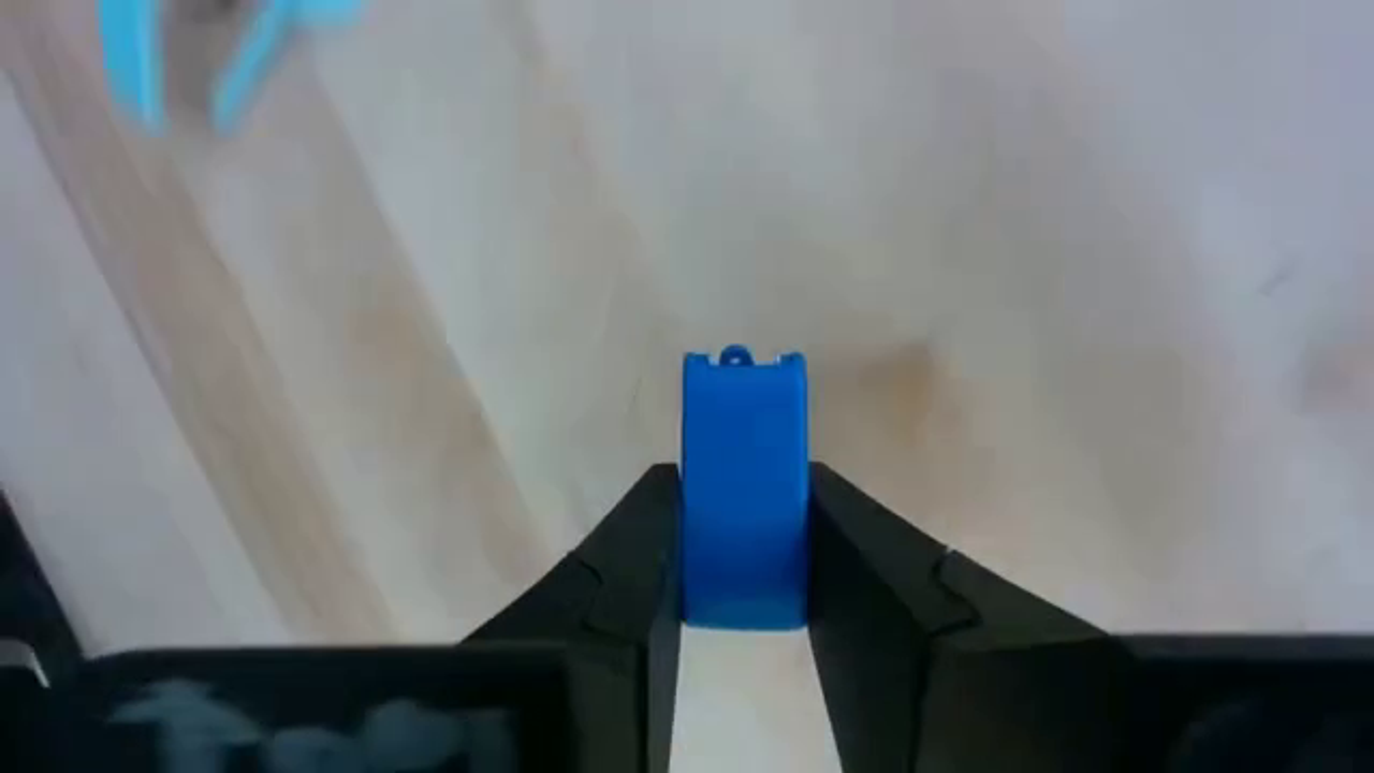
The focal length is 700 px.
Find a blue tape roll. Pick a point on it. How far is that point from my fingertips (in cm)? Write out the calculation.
Where the fingertips would meet: pixel (753, 503), depth: about 10.9 cm
Blue tape roll: pixel (746, 458), depth: about 9.5 cm
Ahead = object depth - fingertip depth = 9.5 - 10.9 = -1.4 cm
Right of the fingertips: about -0.2 cm
Down from the fingertips: about -0.8 cm
Straight-line distance = sqrt(ahead^2 + right^2 + down^2) = sqrt((-1.4)^2 + (-0.2)^2 + (-0.8)^2) = 1.6 cm
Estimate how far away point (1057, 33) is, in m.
0.116
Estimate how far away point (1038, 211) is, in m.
0.120
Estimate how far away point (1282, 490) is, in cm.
11.8
